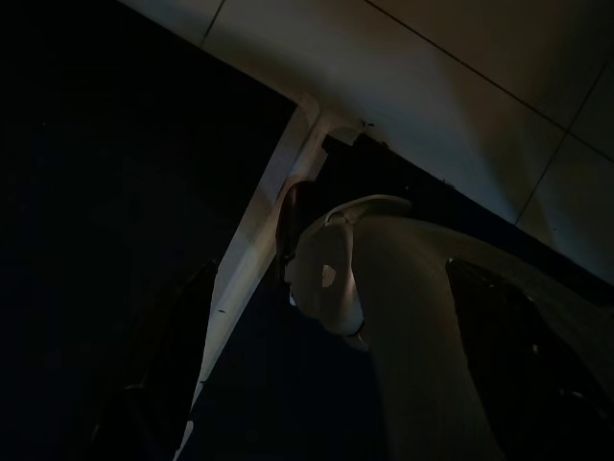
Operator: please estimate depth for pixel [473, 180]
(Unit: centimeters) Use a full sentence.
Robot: In this image, the depth of pixel [473, 180] is roughly 58.7 cm.
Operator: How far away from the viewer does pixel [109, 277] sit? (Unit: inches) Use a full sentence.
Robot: Looking through the camera, pixel [109, 277] is about 19.1 in away.
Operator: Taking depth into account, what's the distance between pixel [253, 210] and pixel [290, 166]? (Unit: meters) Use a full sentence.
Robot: The distance of pixel [253, 210] from pixel [290, 166] is about 0.074 m.
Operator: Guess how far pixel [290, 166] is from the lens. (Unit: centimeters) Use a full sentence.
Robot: Along the camera's viewing axis, pixel [290, 166] is 50.9 cm out.
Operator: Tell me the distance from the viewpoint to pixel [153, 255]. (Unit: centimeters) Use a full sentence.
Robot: In this image, the depth of pixel [153, 255] is roughly 49.1 cm.
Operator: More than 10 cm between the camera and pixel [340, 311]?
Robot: Yes.
